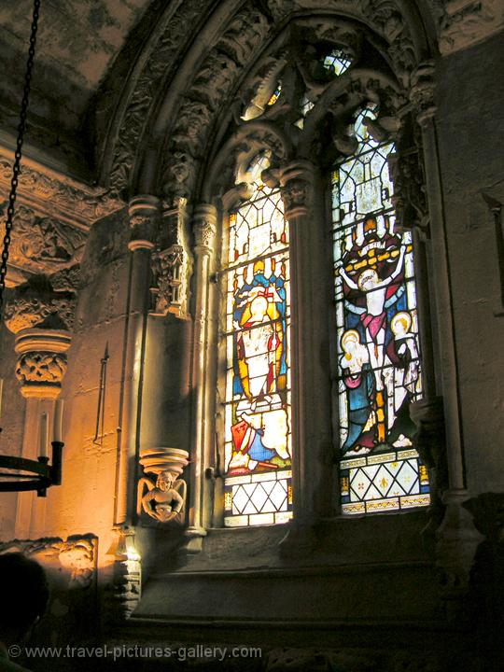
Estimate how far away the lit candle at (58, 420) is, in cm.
312.9
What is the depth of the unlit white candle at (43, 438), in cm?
311.1
